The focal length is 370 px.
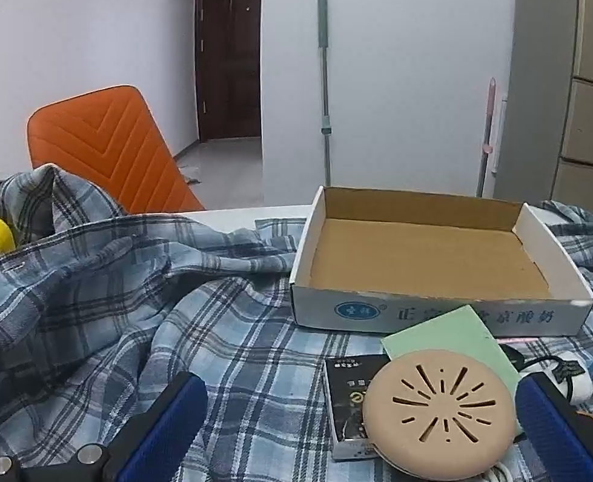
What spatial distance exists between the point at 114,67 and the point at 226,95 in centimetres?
169.3

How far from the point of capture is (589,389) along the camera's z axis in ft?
0.53

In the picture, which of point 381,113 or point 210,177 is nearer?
point 381,113

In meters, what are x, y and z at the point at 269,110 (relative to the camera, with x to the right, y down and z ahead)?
(-0.116, -0.495, 1.364)

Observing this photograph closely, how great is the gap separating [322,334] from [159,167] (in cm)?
77.9

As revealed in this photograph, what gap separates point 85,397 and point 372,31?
1.37m

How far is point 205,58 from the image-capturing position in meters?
3.63

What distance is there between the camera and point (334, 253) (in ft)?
1.20

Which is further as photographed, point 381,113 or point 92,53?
point 92,53

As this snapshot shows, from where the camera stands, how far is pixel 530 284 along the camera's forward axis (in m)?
0.30

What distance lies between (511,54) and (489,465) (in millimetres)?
1488

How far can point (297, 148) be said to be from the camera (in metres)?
1.42

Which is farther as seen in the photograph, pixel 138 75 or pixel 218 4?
pixel 218 4

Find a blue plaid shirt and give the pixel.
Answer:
(60, 282)

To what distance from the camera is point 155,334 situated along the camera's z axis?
0.810ft

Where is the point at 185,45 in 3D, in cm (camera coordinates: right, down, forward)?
(-122.9, -202.7, 339.6)

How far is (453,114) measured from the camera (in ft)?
4.24

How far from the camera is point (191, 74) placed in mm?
3692

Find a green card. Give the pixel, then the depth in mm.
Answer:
(453, 337), 218 mm

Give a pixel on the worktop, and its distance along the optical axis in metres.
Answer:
(241, 214), 0.477 metres

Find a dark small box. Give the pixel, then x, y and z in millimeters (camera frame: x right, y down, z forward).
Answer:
[347, 404], at (26, 89, 189)
